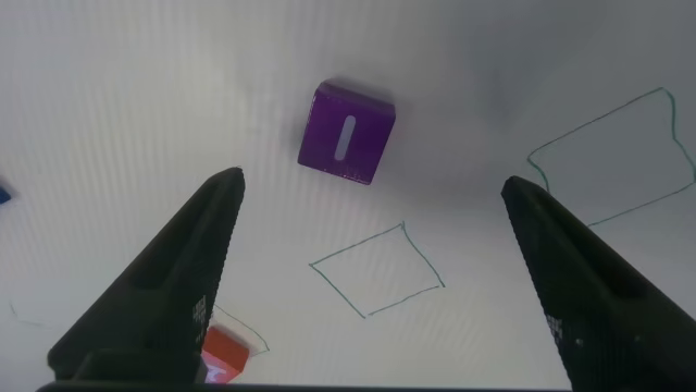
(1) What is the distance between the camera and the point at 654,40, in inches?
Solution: Its depth is about 4.7 inches.
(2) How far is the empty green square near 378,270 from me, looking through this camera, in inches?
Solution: Looks like 7.0 inches.
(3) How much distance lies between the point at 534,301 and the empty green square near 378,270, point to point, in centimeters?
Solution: Somewhere around 8.1 centimeters.
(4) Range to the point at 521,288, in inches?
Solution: That's 6.9 inches.
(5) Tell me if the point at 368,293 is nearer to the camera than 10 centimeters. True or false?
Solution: false
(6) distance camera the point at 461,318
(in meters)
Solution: The camera is 0.188 meters from the point at 461,318.
